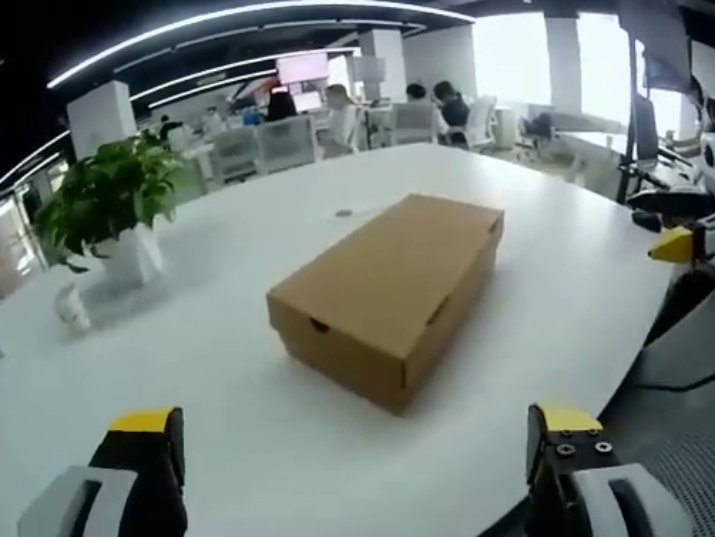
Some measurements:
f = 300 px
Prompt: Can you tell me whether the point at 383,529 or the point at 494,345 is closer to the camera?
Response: the point at 383,529

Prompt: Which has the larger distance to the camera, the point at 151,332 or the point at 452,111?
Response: the point at 452,111

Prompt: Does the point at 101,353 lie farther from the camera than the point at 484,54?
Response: no

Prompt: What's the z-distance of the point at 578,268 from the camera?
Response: around 40.3 cm

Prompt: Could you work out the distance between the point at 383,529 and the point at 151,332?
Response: around 42.3 cm

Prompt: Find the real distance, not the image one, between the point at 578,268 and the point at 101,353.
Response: around 80.3 cm

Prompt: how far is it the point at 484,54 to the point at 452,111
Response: around 278.4 cm

